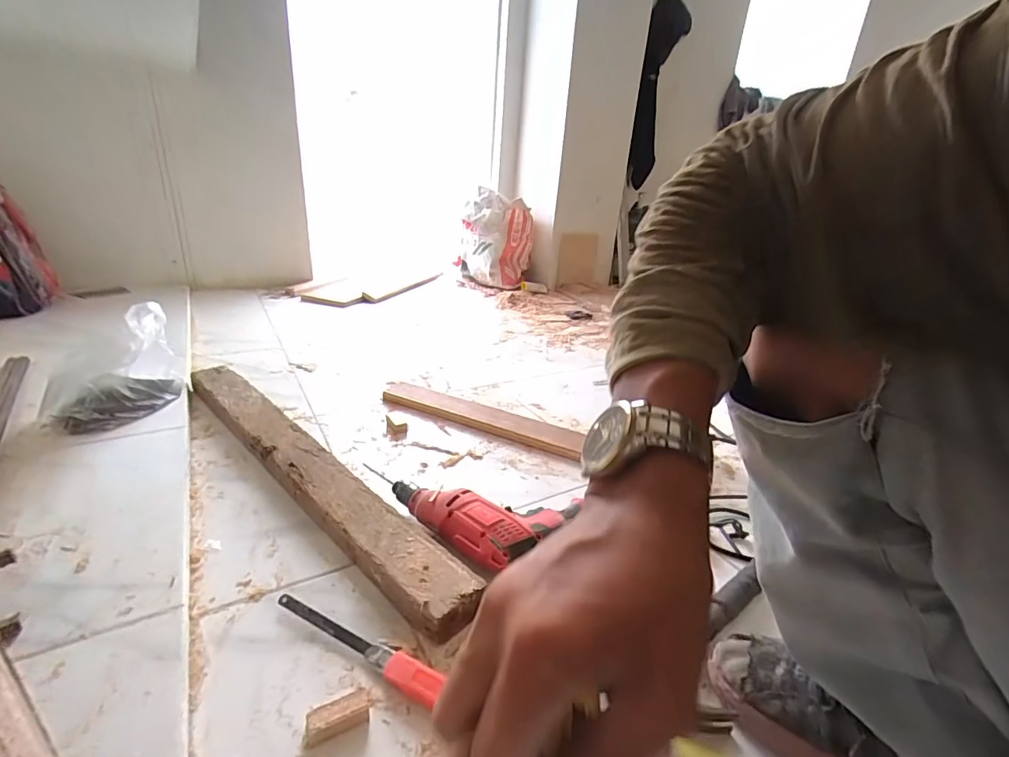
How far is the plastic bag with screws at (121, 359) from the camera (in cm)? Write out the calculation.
Edge pixels: (39, 418), (166, 320)
Actual span ≈ 27.3 cm
Span in the image = sqrt((166 - 39)^2 + (418 - 320)^2) = 160 px
Focal length ≈ 470 px
Distance from the camera = focal length * actual span / span in the image = 470 * 27.3 / 160 = 80.2 cm
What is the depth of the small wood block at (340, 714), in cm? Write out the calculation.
Edge pixels: (303, 734), (371, 702)
Actual span ≈ 6.7 cm
Span in the image = sqrt((371 - 303)^2 + (734 - 702)^2) = 75 px
Distance from the camera = focal length * actual span / span in the image = 470 * 6.7 / 75 = 42.0 cm
